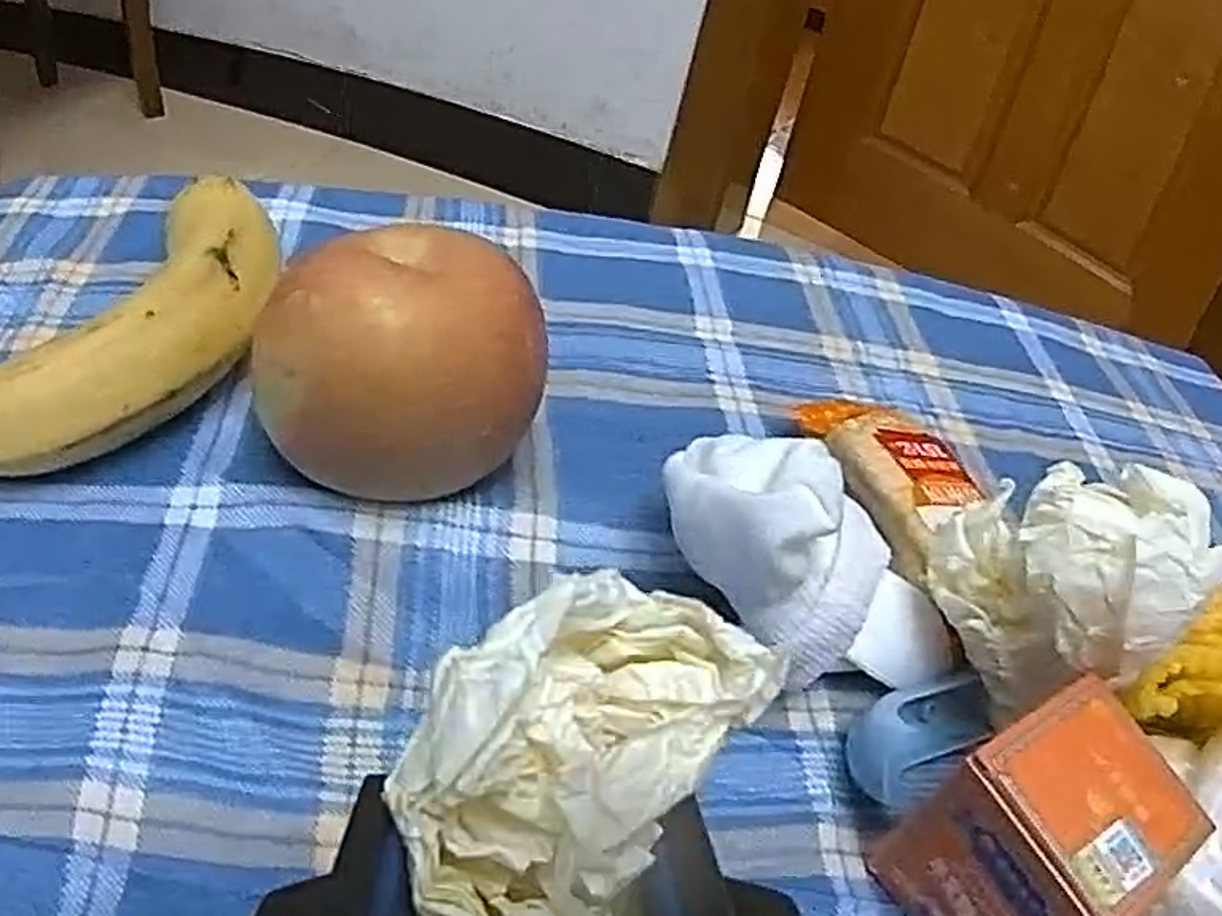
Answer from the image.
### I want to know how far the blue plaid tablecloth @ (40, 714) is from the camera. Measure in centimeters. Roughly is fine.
18 cm

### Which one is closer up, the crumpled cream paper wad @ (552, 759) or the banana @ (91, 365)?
The crumpled cream paper wad

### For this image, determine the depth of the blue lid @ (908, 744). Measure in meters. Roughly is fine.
0.20 m

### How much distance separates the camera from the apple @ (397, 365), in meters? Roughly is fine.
0.20 m

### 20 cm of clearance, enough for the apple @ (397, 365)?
Yes

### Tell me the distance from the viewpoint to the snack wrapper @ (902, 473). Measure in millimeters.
256 mm

